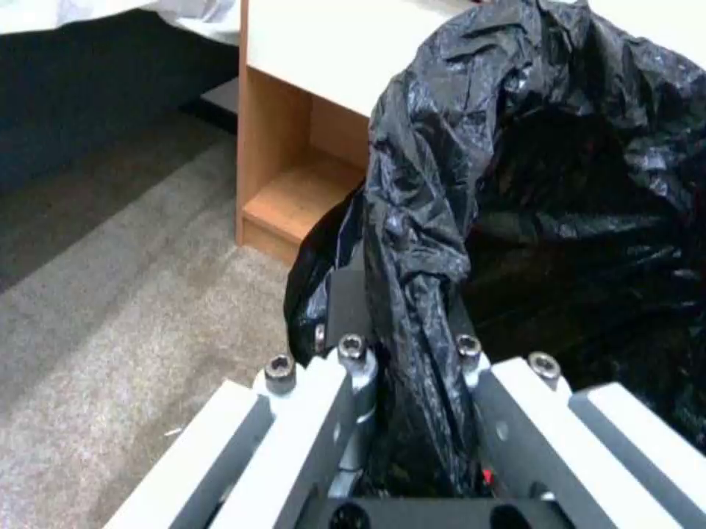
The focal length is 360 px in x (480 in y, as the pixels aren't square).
(1) please estimate depth for the crinkled black bag @ (573,184)
Solution: about 0.163 meters
(2) please estimate depth for the spot at (126,391)
Solution: about 0.492 meters
(3) please estimate depth for the spot at (548,164)
Solution: about 0.158 meters
